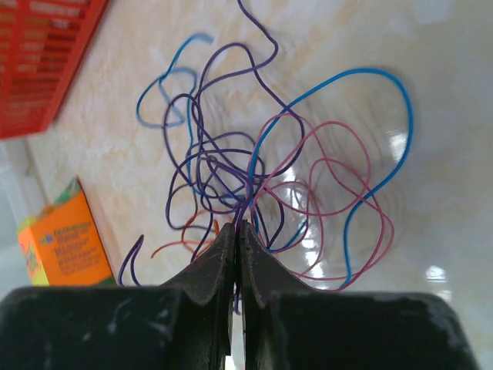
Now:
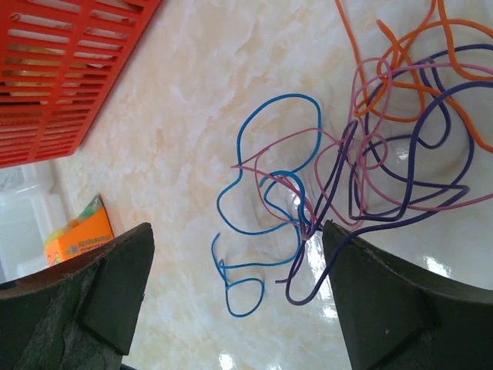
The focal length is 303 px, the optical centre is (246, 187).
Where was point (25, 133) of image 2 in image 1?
out of view
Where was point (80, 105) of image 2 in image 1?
[47, 73]
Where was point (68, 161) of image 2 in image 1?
[41, 139]
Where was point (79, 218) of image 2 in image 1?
[55, 204]
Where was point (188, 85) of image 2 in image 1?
[170, 45]
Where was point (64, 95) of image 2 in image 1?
[25, 61]
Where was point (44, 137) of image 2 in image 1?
[7, 111]
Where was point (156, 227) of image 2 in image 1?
[139, 212]
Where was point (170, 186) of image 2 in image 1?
[153, 166]
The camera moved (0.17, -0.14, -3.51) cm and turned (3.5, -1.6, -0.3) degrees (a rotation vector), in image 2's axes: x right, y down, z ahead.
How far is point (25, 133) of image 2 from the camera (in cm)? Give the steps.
Same point in image 1: out of view, so can't triangulate
Depth ≈ 33.2 cm
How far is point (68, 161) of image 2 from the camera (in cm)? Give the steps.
Same point in image 1: (41, 139)
Lens distortion: small
With the camera's turn undone = (41, 139) rotated by (-3.5, 1.6, 0.3) degrees = (55, 157)
Disparity in x = 55 − 68 = -13 px
Pixels from centre = 55 − 246 = -191 px
Depth = (focal length × move right − pixels from centre × move ahead) / disparity = (303 × 0.17 − (-191) × (-3.51)) / (-13) = (51.51 − 670.41) / (-13) = -618.9 / (-13) = 47.6 cm
